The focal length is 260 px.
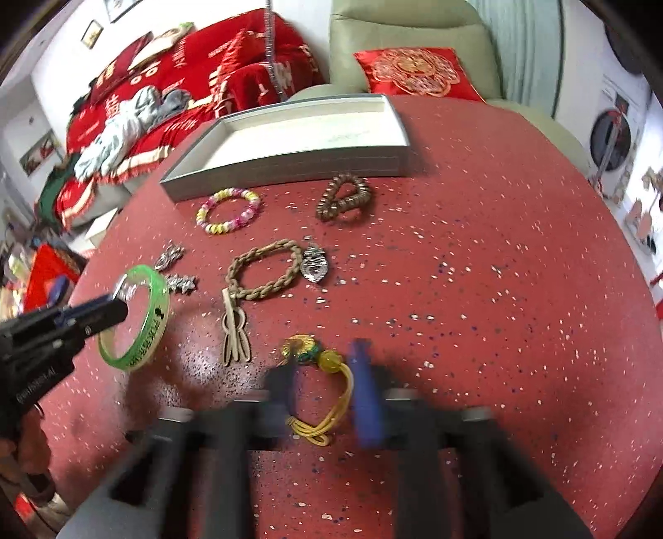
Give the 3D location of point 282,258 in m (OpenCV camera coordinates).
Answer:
(-0.032, -0.019, 0.194)

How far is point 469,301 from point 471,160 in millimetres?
200

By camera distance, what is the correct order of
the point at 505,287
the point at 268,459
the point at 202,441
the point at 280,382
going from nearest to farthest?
the point at 202,441 → the point at 280,382 → the point at 268,459 → the point at 505,287

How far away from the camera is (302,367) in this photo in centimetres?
14.6

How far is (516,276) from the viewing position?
15.5cm

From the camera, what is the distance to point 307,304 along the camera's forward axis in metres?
0.17

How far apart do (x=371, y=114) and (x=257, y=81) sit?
583 millimetres

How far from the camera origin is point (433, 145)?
26.8 cm

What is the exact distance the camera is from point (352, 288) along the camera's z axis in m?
0.17

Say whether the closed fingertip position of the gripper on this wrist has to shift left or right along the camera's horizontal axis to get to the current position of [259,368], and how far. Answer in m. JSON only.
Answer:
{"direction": "left", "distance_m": 0.042}

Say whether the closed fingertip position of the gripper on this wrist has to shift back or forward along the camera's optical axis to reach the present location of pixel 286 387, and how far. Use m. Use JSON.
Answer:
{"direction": "back", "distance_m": 0.044}

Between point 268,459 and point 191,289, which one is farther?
point 191,289

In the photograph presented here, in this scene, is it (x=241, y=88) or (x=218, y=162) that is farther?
(x=241, y=88)

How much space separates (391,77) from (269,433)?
3.012 feet

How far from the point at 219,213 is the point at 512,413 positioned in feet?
0.99

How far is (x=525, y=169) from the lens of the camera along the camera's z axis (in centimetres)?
22.8

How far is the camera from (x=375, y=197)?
220 millimetres

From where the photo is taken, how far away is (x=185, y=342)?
0.17 metres

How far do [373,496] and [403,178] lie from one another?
0.26 metres

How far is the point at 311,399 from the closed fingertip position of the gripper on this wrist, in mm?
31

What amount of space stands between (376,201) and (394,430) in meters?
0.19

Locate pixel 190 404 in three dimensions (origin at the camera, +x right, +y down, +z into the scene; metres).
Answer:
(-0.089, 0.081, 0.139)

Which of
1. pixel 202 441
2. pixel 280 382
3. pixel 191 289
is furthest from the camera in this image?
pixel 191 289

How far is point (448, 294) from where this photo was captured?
15.8 cm

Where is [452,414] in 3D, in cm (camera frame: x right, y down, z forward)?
(4.3, 4.4, 6.9)

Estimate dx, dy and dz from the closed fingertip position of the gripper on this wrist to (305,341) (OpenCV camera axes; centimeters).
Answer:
(-1.3, -0.1, 2.2)

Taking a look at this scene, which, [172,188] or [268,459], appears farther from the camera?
[172,188]
